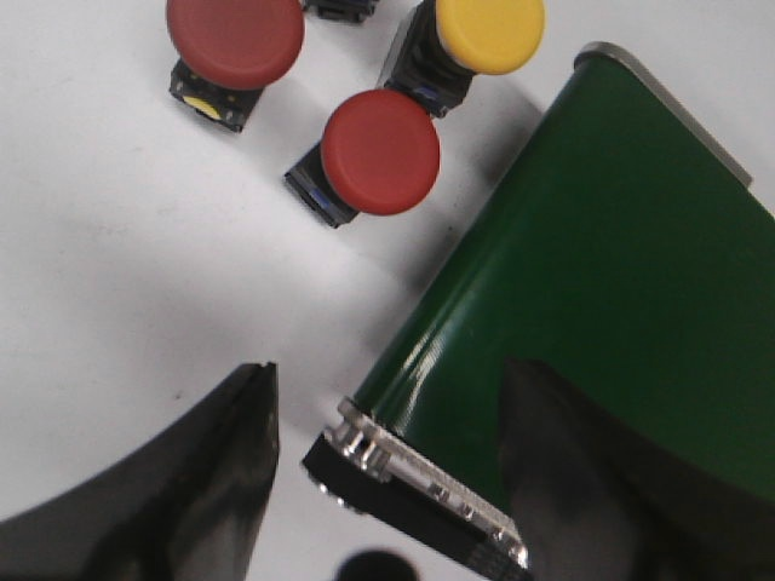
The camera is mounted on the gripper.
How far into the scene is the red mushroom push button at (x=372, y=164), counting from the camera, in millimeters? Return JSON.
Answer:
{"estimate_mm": 182}
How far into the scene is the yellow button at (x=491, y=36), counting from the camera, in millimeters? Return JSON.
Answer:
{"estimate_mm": 196}
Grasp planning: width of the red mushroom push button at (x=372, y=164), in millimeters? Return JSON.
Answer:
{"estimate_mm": 37}
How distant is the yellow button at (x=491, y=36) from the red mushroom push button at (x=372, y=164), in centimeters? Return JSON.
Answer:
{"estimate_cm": 6.0}
